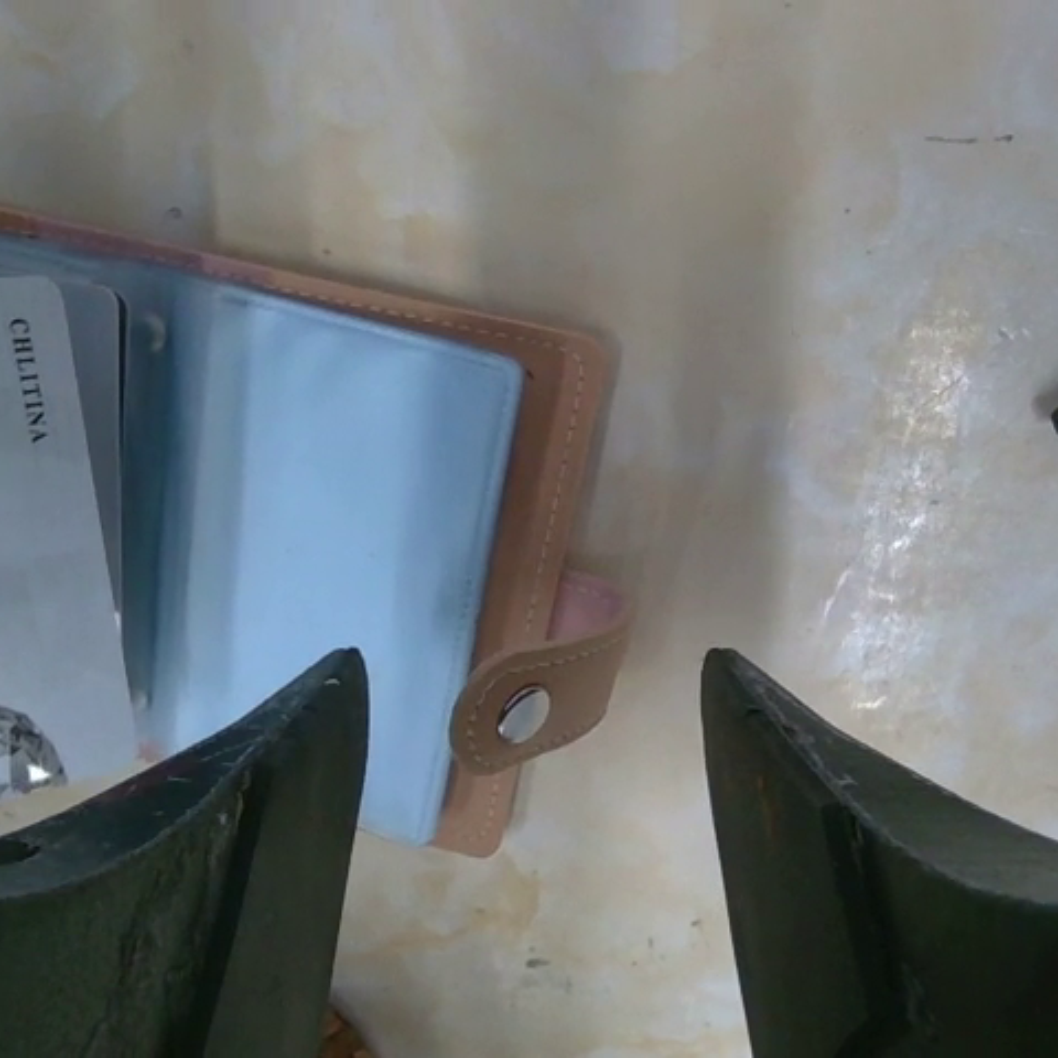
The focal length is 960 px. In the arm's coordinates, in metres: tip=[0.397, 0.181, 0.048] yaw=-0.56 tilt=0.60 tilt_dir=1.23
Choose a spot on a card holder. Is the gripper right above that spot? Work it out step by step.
Card holder: at (433, 446)
Where the gripper would land: (543, 645)
Offset right in the image ≈ -0.019 m
Offset up in the image ≈ 0.032 m
Image right, in the arm's axes = (cos(yaw), sin(yaw)) = (cos(-0.56), sin(-0.56)) = (0.847, -0.531)
Image up, in the arm's axes = (-sin(yaw), cos(yaw)) = (0.531, 0.847)
Move = offset right × image right + offset up × image up = -0.019 × (0.847, -0.531) + 0.032 × (0.531, 0.847) = (0.001, 0.037) m
Goal = tip + move = (0.397, 0.181) + (0.001, 0.037) = (0.398, 0.218) m
Distance to move = √(0.001² + 0.037²) = 0.037 m
Lined up (within 0.02 m)? 0.037 ≥ 0.02, so no
